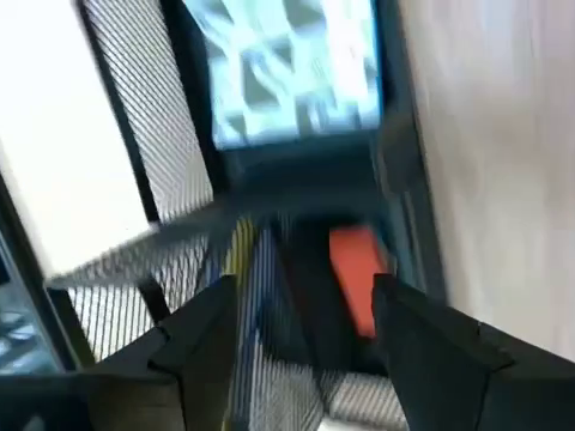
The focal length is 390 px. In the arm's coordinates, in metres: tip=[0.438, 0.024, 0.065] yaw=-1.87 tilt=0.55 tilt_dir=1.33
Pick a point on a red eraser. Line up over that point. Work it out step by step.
Red eraser: pixel (355, 278)
Where the gripper would land: (369, 219)
Offset right in the image ≈ -0.003 m
Offset up in the image ≈ -0.028 m
Image right, in the arm's axes = (cos(yaw), sin(yaw)) = (cos(-1.87), sin(-1.87)) = (-0.295, -0.956)
Image up, in the arm's axes = (-sin(yaw), cos(yaw)) = (0.956, -0.295)
Move = offset right × image right + offset up × image up = -0.003 × (-0.295, -0.956) + (-0.028) × (0.956, -0.295) = (-0.026, 0.011) m
New position = tip + move = (0.438, 0.024) + (-0.026, 0.011) = (0.412, 0.035) m
Distance to move = √((-0.026)² + 0.011²) = 0.028 m
Lined up already (within 0.02 m)? 0.028 ≥ 0.02, so no
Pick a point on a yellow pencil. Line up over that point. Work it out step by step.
Yellow pencil: pixel (237, 244)
Where the gripper would land: (369, 219)
Offset right in the image ≈ -0.039 m
Offset up in the image ≈ -0.006 m
Image right, in the arm's axes = (cos(yaw), sin(yaw)) = (cos(-1.87), sin(-1.87)) = (-0.295, -0.956)
Image up, in the arm's axes = (-sin(yaw), cos(yaw)) = (0.956, -0.295)
Move = offset right × image right + offset up × image up = -0.039 × (-0.295, -0.956) + (-0.006) × (0.956, -0.295) = (0.006, 0.039) m
New position = tip + move = (0.438, 0.024) + (0.006, 0.039) = (0.444, 0.063) m
Distance to move = √(0.006² + 0.039²) = 0.039 m
Lined up already (within 0.02 m)? 0.039 ≥ 0.02, so no
